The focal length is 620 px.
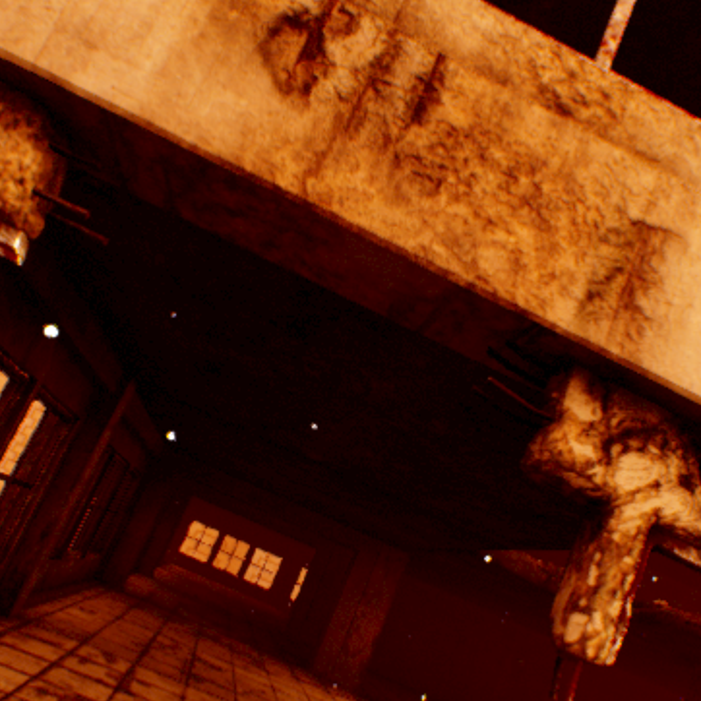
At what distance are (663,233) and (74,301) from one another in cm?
375

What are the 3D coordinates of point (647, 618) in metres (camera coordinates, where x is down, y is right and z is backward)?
(3.64, 4.02, -8.01)

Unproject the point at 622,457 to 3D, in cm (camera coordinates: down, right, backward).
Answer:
(36, 88, -200)

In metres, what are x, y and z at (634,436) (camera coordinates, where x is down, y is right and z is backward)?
(0.29, 0.92, -2.03)

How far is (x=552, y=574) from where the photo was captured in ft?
27.7

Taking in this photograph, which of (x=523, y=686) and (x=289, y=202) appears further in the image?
(x=523, y=686)

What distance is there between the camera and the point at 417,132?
6.65 ft

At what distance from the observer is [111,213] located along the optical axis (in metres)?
3.13

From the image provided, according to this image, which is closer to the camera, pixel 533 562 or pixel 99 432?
pixel 99 432

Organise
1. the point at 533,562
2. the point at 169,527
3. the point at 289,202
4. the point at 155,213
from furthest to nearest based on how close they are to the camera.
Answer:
the point at 169,527 → the point at 533,562 → the point at 155,213 → the point at 289,202

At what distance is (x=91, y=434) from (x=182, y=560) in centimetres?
2008

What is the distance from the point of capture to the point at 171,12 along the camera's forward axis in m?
1.98

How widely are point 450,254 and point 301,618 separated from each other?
15.2 meters

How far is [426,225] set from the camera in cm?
194

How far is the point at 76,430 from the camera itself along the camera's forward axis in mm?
6013

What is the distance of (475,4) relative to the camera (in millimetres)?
2383

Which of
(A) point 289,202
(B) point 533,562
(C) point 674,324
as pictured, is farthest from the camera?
(B) point 533,562

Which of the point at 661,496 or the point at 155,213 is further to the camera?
the point at 155,213

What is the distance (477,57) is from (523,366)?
3.48ft

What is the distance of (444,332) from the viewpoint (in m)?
2.22

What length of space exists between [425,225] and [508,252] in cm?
27

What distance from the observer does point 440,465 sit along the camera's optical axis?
16.0 feet

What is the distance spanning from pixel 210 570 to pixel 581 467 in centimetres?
2486
